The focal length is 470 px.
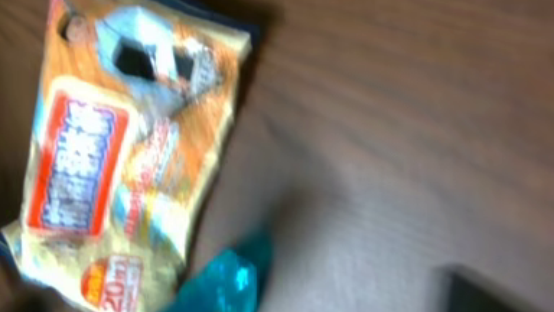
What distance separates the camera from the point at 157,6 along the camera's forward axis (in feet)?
0.774

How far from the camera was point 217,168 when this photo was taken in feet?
0.917

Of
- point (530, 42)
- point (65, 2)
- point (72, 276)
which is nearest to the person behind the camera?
point (530, 42)

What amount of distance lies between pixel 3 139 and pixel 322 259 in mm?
285

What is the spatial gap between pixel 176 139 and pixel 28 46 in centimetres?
17.2

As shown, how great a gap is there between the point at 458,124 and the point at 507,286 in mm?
77

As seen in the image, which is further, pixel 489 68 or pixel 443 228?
pixel 443 228

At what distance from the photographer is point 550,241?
0.695 ft

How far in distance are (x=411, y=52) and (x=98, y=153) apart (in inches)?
6.68

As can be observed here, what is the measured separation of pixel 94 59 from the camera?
235 millimetres

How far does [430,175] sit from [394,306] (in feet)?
0.237

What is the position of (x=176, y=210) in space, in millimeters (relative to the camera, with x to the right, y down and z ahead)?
(-60, 32, 276)

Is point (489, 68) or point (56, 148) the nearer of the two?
point (489, 68)

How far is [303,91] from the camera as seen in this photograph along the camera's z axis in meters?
0.247

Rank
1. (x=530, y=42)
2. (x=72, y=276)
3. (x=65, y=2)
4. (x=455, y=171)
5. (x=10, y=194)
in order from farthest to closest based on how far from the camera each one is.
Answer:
(x=10, y=194) → (x=72, y=276) → (x=65, y=2) → (x=455, y=171) → (x=530, y=42)

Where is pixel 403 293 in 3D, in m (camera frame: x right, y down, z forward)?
(0.063, 0.070, 0.245)

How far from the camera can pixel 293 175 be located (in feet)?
0.850

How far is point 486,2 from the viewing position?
203mm

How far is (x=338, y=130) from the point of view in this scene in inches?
9.56

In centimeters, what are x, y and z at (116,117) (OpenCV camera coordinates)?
(-8.7, -2.1, 24.4)

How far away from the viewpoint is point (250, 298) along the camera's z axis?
0.270 meters

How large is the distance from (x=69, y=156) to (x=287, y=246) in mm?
132

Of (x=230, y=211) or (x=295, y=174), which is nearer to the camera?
(x=295, y=174)
